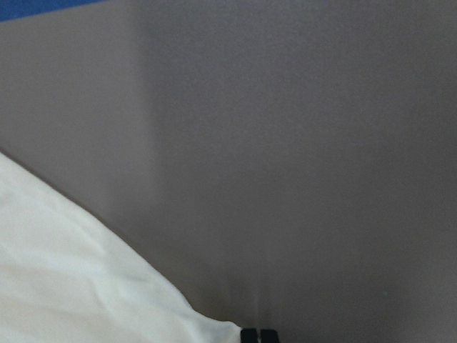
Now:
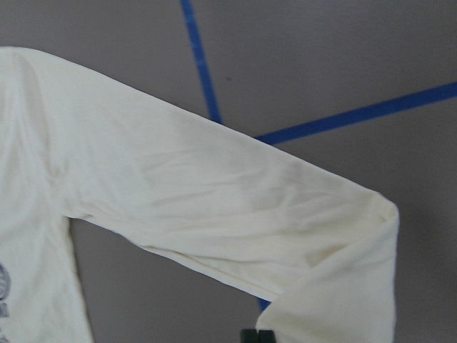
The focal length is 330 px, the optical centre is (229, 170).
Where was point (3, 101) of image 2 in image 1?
out of view
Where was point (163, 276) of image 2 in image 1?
out of view
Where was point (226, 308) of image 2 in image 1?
out of view
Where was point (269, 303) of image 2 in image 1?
out of view
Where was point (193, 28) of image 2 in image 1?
out of view
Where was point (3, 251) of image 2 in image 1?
out of view
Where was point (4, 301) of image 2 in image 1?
out of view
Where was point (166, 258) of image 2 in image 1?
out of view
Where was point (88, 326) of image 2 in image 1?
out of view
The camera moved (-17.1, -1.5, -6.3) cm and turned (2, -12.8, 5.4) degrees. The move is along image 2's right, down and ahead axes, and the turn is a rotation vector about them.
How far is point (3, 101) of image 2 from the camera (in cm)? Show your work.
Same point in image 1: out of view, so can't triangulate
Depth ~ 35.2 cm
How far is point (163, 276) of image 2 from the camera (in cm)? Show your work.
Same point in image 1: out of view, so can't triangulate
Depth ~ 31.6 cm
